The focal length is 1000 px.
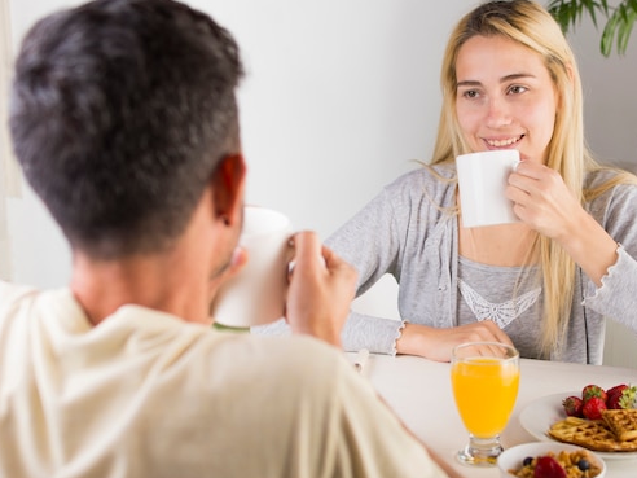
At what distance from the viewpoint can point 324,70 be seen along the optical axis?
2.77 meters

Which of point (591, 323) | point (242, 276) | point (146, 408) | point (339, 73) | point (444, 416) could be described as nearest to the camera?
point (146, 408)

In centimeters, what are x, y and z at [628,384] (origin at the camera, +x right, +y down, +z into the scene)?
(43, 20, 138)

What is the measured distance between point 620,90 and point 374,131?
26.2 inches

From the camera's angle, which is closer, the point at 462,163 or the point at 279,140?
the point at 462,163

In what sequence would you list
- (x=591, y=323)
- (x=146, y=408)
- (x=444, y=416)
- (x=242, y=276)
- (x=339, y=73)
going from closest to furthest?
(x=146, y=408), (x=242, y=276), (x=444, y=416), (x=591, y=323), (x=339, y=73)

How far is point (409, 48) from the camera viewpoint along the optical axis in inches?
107

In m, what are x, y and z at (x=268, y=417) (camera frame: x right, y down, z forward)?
(-0.03, 0.12, 0.69)

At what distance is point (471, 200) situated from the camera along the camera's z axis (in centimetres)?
142

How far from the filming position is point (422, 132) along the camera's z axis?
2757 millimetres

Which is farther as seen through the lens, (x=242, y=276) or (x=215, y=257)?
(x=242, y=276)

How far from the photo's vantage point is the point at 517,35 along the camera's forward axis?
1684 millimetres

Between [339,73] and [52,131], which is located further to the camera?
[339,73]

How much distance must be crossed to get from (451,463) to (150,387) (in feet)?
1.80

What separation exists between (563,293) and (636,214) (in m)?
0.17

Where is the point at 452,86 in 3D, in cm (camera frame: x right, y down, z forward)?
(24, -28, 181)

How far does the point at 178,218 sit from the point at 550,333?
103 cm

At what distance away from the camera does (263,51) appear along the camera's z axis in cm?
279

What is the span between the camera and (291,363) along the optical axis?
701 millimetres

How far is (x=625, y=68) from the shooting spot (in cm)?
254

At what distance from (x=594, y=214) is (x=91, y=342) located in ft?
3.76

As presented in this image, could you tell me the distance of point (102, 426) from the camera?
72 centimetres

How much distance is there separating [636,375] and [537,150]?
43 cm
